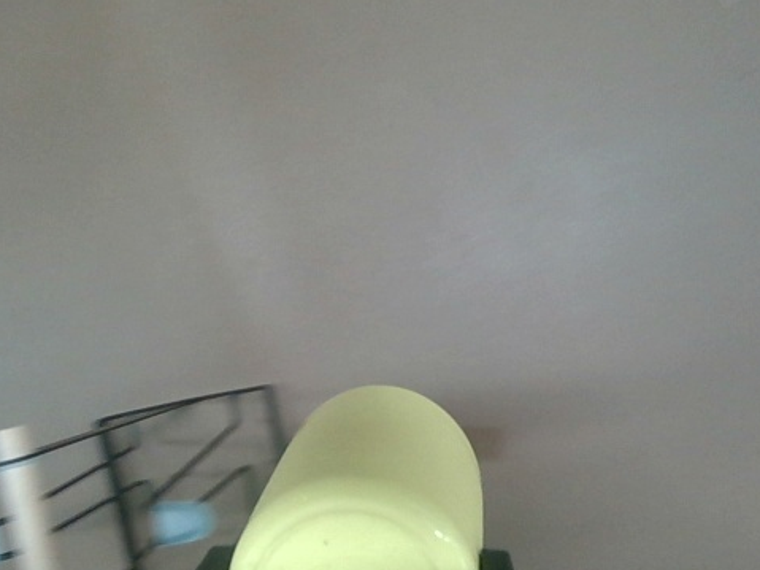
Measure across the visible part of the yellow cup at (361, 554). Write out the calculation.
True size: about 5.3 cm
Endpoints: (236, 546), (477, 563)
Apparent size = sqrt((477 - 236)^2 + (563 - 546)^2) = 242 px
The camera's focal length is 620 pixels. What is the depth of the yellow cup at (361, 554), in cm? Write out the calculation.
Depth = focal length * true size / apparent size = 620 * 5.3 / 242 = 13.6 cm
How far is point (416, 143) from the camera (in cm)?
41.1
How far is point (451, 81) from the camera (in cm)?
40.6
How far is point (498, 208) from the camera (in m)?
0.408
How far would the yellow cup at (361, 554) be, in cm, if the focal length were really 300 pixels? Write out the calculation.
Depth = focal length * true size / apparent size = 300 * 5.3 / 242 = 6.6 cm
